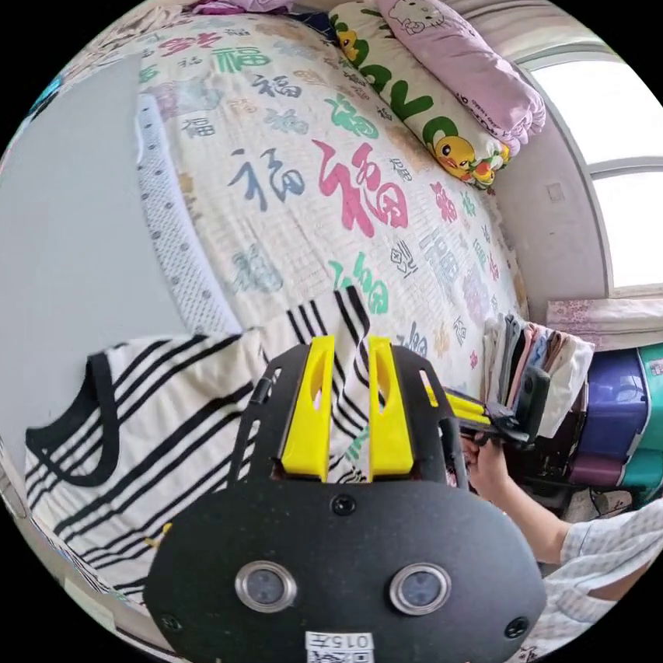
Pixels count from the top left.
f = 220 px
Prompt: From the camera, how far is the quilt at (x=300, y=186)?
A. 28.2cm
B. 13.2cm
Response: A. 28.2cm

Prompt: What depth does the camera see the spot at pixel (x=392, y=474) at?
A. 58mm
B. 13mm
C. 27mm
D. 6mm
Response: A. 58mm

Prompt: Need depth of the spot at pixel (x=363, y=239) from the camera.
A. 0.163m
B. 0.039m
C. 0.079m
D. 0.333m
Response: D. 0.333m

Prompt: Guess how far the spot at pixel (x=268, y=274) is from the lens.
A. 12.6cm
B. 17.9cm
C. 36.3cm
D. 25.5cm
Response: D. 25.5cm

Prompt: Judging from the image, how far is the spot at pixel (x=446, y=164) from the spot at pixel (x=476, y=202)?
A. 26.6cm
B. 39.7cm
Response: A. 26.6cm

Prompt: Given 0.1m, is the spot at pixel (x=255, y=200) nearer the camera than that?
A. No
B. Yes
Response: A. No

